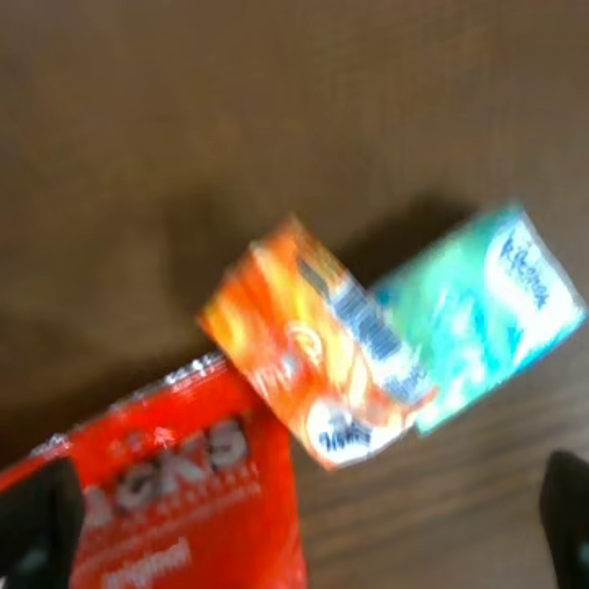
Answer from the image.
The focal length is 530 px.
Operator: How far forward, along the gripper's axis, is the packet at (480, 301) from the tips of the jaws? Report lengths in centimetres.
Robot: 10.1
Operator: how far sideways is the packet at (480, 301) from the tool tip
Report lengths in centimetres. Positive means left.
Robot: -6.0
